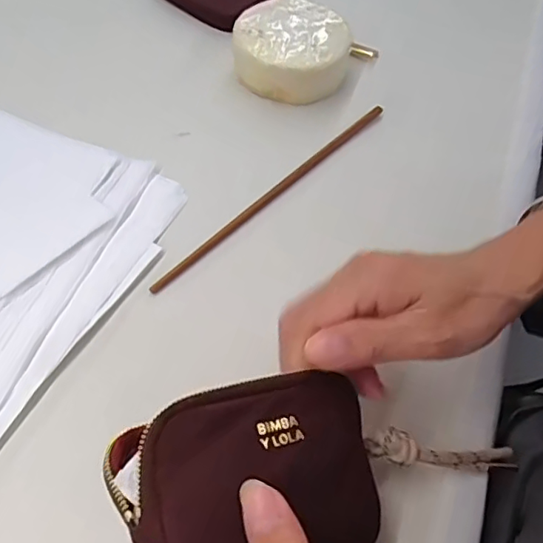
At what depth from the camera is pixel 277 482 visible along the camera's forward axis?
223 millimetres

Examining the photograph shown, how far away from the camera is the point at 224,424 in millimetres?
223

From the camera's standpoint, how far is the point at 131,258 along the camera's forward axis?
1.203ft

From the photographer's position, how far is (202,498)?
207 mm

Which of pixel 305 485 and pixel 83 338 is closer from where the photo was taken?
pixel 305 485

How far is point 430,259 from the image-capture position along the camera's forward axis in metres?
0.274

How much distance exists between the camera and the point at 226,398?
0.229m

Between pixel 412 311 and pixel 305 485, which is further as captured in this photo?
pixel 412 311

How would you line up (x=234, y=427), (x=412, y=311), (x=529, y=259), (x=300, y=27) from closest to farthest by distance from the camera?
(x=234, y=427)
(x=412, y=311)
(x=529, y=259)
(x=300, y=27)

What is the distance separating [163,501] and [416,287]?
0.142 m

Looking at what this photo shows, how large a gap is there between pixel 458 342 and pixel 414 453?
0.067m

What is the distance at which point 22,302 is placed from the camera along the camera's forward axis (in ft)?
1.086

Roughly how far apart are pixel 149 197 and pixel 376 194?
17.8 cm

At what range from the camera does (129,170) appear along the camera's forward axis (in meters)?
0.402

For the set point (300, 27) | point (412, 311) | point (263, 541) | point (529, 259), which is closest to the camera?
point (263, 541)

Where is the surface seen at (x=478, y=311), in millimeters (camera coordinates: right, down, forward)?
(95, 18, 255)

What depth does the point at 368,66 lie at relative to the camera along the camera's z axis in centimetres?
50.4

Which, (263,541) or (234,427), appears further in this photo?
(234,427)

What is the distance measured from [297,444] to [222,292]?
0.473ft

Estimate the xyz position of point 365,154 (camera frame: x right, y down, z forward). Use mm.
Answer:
(75, -93, 446)

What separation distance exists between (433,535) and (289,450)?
0.426 feet

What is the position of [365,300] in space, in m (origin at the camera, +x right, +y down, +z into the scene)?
(0.043, 0.014, 0.257)

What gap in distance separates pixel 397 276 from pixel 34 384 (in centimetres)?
20.8
